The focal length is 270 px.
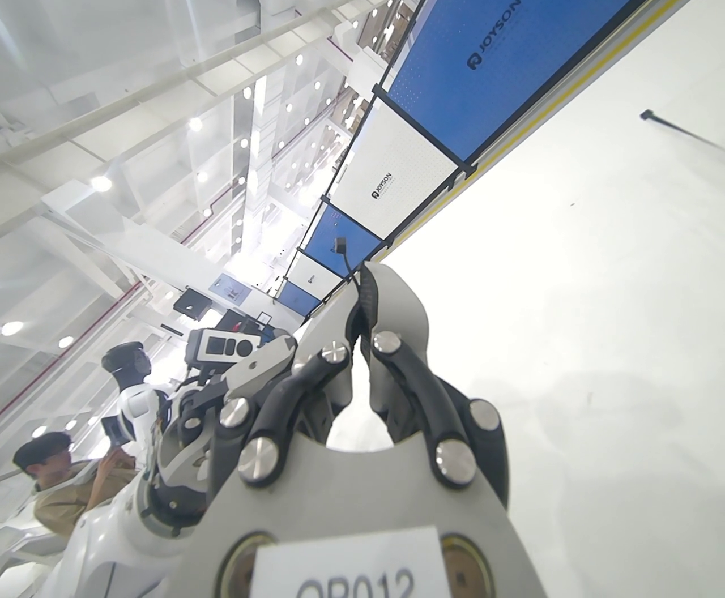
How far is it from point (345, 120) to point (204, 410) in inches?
377.65

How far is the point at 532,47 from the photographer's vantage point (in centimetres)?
160.1

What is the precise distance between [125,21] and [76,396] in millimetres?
9158

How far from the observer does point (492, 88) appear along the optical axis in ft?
5.940

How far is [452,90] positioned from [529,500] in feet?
7.907

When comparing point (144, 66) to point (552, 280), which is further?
point (144, 66)

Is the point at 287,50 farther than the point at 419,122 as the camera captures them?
Yes

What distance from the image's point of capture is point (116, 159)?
4875mm

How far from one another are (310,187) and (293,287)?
4.604m

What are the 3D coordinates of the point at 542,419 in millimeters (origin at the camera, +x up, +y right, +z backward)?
(-83, 108, -156)

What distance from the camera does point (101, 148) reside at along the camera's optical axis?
4.787m

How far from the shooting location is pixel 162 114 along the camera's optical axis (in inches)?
204.68

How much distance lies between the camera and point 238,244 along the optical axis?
25.625ft

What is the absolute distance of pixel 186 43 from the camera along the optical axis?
551.2cm

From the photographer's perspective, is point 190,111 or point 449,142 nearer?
point 449,142

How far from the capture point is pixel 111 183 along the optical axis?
5243 millimetres

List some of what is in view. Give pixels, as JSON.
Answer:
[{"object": "held zip tie", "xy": [342, 243]}]

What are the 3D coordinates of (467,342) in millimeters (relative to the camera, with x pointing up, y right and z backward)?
(-58, 100, -254)
